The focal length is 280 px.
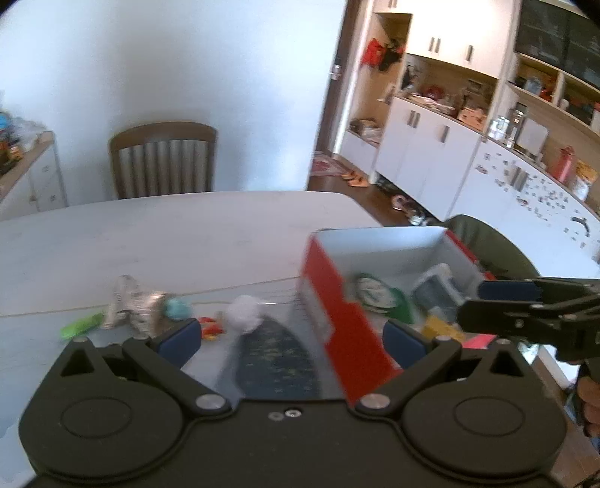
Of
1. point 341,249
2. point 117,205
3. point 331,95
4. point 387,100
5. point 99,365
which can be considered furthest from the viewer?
point 331,95

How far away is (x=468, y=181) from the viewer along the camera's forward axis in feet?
5.657

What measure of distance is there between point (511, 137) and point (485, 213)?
0.654 metres

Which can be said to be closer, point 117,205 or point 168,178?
point 117,205

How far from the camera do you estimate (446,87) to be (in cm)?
194.0

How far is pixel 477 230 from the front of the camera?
0.733 metres

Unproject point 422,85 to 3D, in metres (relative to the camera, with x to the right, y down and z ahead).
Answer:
(1.228, -1.654, 2.130)

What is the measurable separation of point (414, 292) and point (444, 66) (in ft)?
7.935

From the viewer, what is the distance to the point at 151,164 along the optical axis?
102.2cm

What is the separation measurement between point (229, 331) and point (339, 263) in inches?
7.50

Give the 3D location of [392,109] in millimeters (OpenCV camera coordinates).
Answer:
(910, -1370, 2243)

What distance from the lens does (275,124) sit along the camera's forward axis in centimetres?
123.2

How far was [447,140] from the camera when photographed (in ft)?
5.952

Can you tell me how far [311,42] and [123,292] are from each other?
4.166ft

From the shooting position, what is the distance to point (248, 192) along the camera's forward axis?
64.0 centimetres

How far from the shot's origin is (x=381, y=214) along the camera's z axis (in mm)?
2337

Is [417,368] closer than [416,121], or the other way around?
[417,368]

